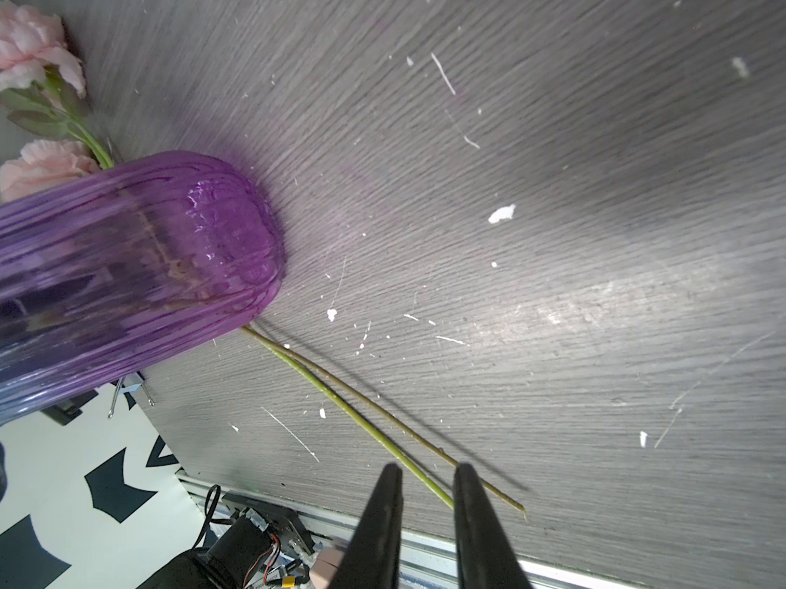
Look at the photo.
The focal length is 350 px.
**Question:** In camera terms, does the TCP go up or down to point at the purple vase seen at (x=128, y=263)?
(a) up (b) down
**Answer:** (a) up

**Question:** Looking at the image, how far left or right of the fingertips is the purple vase?
(a) left: 0.150 m (b) right: 0.150 m
**Answer:** (a) left: 0.150 m

**Question:** How far must I translate sideways so my jaws align with the stem seen at (x=271, y=346)?
(a) left: 0.129 m (b) right: 0.129 m
**Answer:** (a) left: 0.129 m

**Question:** What advance is still needed to bring the fingertips level with the stem seen at (x=271, y=346)?
(a) 0.249 m (b) 0.169 m
**Answer:** (b) 0.169 m

